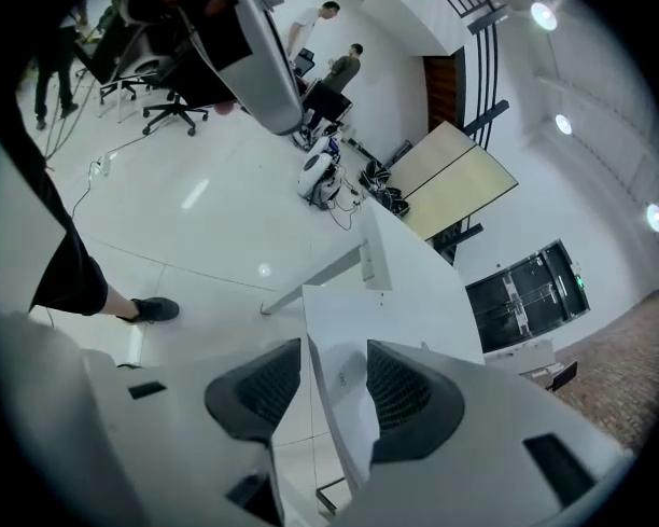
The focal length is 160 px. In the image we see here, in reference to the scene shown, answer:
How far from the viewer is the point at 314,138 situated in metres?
1.863

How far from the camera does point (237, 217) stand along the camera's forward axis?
3.092ft

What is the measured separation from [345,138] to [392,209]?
223.6 centimetres

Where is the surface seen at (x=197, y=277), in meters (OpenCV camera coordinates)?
(-0.645, 0.068, 0.667)

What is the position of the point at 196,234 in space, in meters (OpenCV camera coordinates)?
(-0.727, -0.159, 0.739)

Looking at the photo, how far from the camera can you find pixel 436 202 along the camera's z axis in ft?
6.689

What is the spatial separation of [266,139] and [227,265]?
5.210ft

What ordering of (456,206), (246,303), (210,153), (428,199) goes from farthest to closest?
(428,199) > (456,206) > (210,153) > (246,303)

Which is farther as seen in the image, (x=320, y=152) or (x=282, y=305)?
(x=320, y=152)

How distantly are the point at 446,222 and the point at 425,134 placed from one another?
126.36 inches

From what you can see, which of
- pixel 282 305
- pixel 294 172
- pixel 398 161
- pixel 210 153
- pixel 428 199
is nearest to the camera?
pixel 282 305

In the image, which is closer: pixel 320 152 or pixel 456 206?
pixel 320 152

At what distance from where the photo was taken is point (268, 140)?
4.999 feet

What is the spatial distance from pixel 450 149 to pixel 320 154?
226.2 centimetres

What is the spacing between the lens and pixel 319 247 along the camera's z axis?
127.4cm

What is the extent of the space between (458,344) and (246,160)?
175.9 cm

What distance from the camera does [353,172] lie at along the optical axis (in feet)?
8.417

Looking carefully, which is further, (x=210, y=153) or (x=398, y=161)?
(x=398, y=161)

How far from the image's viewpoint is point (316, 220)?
1.394 metres

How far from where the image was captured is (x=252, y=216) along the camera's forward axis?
3.325ft

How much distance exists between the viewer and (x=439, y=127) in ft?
6.624

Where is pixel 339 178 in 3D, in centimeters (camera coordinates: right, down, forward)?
(8.6, -73.4, 130.4)

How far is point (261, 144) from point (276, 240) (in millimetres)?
1196
